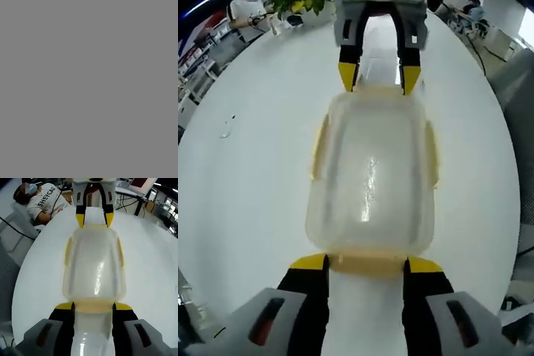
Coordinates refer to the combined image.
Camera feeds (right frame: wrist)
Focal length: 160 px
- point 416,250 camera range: 14.1 cm
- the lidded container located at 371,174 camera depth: 16.7 cm
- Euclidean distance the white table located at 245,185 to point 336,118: 17.9 cm
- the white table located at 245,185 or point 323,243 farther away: the white table located at 245,185
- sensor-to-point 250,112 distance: 26.3 cm
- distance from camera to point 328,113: 21.7 cm
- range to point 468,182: 16.4 cm
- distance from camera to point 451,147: 18.1 cm
